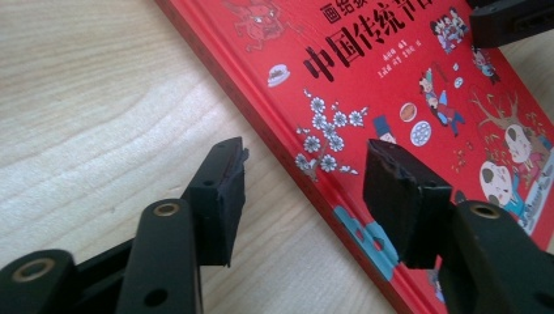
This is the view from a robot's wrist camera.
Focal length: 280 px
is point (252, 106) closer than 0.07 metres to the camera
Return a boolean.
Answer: false
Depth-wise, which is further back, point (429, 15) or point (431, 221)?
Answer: point (429, 15)
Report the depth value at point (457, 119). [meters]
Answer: approx. 0.155 metres
